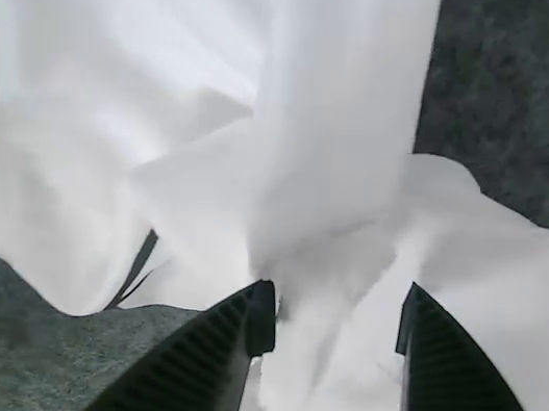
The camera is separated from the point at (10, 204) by 17.3 cm.
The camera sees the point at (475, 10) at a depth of 13.3 cm.
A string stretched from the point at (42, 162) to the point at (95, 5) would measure 5.8 cm.
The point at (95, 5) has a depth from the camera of 14.1 cm.
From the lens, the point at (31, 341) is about 21.6 cm away.
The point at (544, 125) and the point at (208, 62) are 10.9 cm apart.
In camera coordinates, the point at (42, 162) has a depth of 16.8 cm.
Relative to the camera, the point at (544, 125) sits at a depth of 14.9 cm.
